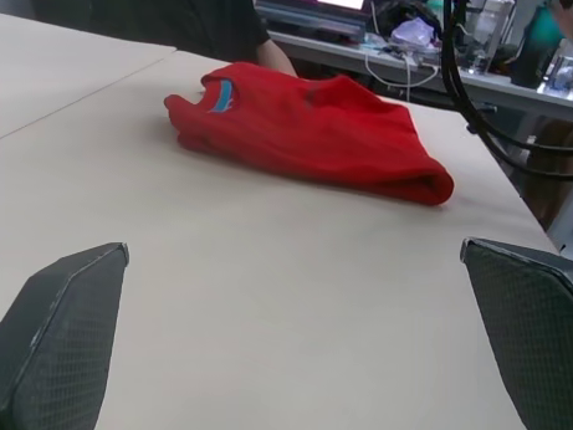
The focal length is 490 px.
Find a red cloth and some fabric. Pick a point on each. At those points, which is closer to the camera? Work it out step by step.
Red cloth: pixel (325, 131), depth ≈ 39.6 cm
Fabric: pixel (182, 6), depth ≈ 91.8 cm
Compare the depths: 39.6 < 91.8
Answer: red cloth
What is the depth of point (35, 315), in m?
0.066
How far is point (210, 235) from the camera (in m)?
0.264
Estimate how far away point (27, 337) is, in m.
0.063
